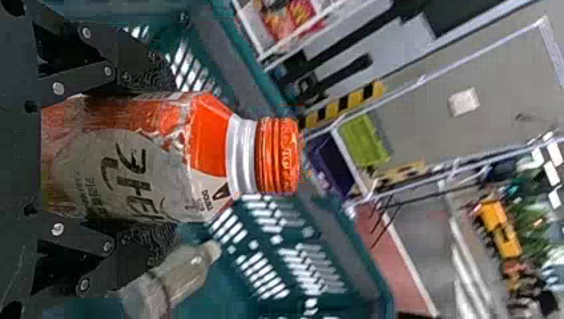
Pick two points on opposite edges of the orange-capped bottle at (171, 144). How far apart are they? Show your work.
True span ≈ 6.3 cm
Endpoints: (171, 93), (171, 221)
Span in pixels = 221 - 93 = 128 px
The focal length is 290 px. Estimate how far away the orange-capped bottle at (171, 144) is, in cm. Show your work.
Depth = focal length * true span / span in pixels = 290 * 6.3 / 128 = 14.3 cm
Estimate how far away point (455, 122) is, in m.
1.803
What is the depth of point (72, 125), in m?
0.145
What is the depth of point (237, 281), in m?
0.480
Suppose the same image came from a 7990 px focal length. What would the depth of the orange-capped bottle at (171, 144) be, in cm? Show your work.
Depth = focal length * true span / span in pixels = 7990 * 6.3 / 128 = 393.3 cm
